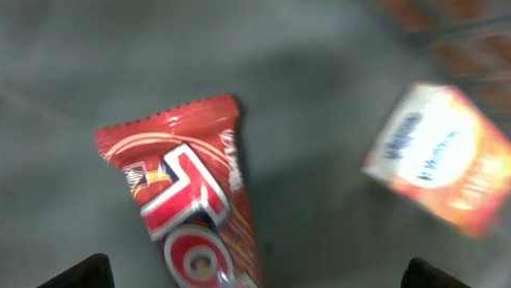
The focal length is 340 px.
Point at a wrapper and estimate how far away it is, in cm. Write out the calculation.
Position in the image: (444, 158)
Edge pixels: (422, 203), (478, 111)
Size in pixels = sqrt((478 - 422)^2 + (203 - 111)^2) = 108 px
Actual size: about 5.2 cm
Distance = focal length * actual size / size in pixels = 340 * 5.2 / 108 = 16.4 cm
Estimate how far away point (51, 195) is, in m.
0.132
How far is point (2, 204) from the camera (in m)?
0.127
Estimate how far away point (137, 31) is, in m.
0.129
